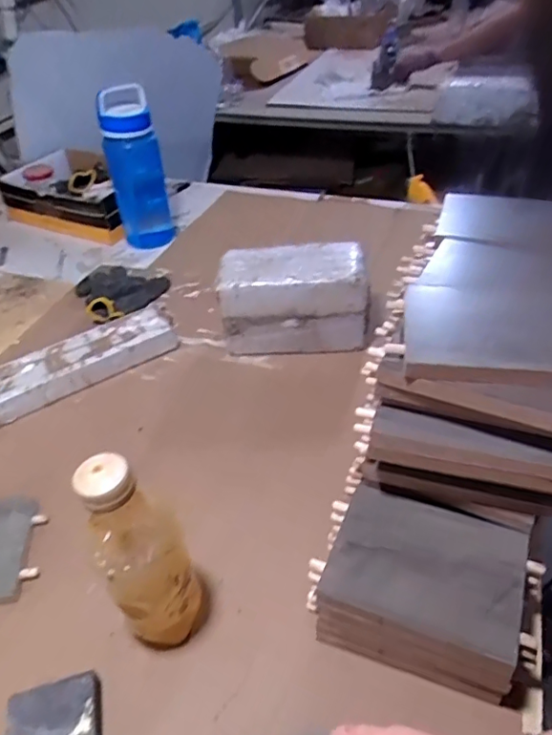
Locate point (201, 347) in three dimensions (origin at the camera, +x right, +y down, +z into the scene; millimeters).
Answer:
(-112, -30, 825)

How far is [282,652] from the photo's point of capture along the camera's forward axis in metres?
0.51

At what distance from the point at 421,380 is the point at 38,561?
42.4 cm

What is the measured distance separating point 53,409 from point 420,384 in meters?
0.51

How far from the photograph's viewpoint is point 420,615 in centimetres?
42.7

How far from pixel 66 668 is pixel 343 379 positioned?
0.50 meters

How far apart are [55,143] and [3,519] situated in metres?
1.28

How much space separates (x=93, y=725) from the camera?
0.43 m

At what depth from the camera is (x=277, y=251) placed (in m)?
0.78

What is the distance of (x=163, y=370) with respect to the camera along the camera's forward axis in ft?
2.57

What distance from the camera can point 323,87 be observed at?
1.90m

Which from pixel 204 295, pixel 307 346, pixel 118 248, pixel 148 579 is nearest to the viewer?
pixel 148 579

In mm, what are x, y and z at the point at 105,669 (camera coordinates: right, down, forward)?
(-149, 265, 476)

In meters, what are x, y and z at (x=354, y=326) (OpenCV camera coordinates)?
(0.111, -0.057, 0.767)

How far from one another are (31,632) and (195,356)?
0.42 metres

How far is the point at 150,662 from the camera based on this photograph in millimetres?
482

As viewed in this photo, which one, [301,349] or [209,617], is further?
[301,349]

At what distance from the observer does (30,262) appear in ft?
3.94

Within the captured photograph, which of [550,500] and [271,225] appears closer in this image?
[550,500]

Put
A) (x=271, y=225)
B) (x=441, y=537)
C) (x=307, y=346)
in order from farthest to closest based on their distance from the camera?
(x=271, y=225)
(x=307, y=346)
(x=441, y=537)

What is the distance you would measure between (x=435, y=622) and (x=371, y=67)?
234.3 cm

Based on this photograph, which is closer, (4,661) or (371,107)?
(4,661)

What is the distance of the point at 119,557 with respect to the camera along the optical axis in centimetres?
39.8
